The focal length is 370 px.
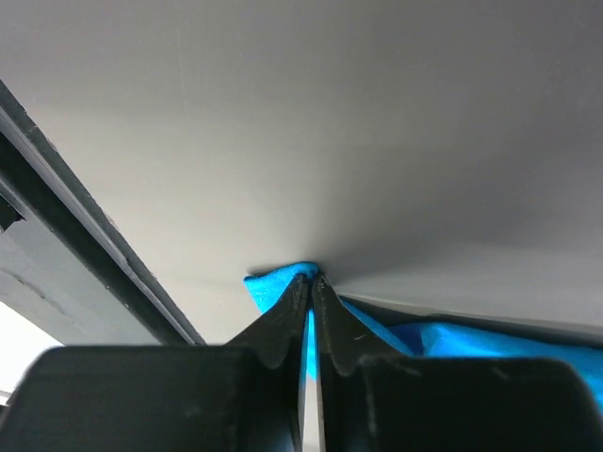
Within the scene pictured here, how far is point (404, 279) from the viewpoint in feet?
0.44

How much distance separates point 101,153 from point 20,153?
0.06 metres

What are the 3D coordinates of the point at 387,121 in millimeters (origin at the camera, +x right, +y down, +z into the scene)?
(19, -25, 88)

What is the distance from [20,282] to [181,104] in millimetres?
210

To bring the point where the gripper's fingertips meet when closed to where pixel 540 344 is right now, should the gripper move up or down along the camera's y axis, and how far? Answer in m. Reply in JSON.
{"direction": "down", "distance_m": 0.023}

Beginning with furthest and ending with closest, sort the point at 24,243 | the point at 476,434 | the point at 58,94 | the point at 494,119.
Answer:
the point at 24,243 > the point at 58,94 > the point at 494,119 > the point at 476,434

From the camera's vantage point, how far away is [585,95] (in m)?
0.07

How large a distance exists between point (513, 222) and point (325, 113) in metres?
0.06

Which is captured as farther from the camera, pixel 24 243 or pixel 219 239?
pixel 24 243

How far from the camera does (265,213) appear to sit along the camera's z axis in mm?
126

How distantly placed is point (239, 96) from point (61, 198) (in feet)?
0.41

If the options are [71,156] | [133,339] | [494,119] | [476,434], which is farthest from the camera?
[133,339]

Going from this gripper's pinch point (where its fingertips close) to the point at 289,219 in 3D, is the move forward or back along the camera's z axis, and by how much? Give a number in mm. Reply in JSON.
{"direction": "back", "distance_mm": 24}

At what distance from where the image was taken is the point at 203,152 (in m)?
0.11

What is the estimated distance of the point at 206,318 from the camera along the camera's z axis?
0.706 feet

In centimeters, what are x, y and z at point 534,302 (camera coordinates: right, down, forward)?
(7.9, 2.6, 12.6)

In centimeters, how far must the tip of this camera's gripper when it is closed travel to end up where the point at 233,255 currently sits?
3.2

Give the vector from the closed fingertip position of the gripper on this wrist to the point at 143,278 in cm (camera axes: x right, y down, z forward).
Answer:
(-9.4, 1.0, 6.0)

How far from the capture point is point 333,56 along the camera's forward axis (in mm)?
79

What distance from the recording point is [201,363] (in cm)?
3.3

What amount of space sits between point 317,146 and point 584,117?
0.194ft

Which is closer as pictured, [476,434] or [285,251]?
[476,434]

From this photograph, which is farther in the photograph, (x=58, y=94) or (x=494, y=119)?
(x=58, y=94)

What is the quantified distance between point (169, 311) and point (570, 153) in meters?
0.23

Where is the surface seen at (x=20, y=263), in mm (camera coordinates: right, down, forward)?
(-165, 21, 209)

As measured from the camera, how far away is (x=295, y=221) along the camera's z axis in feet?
0.41

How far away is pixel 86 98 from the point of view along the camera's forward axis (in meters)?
0.11
